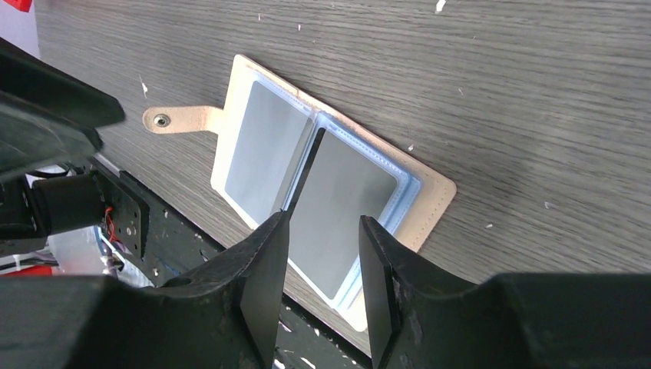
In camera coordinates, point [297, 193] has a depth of 19.7 cm.
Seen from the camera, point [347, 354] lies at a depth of 21.0 cm.
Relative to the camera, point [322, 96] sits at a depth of 18.6 cm.
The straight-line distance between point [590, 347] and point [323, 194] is 15.8 cm.
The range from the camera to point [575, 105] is 11.8 cm.
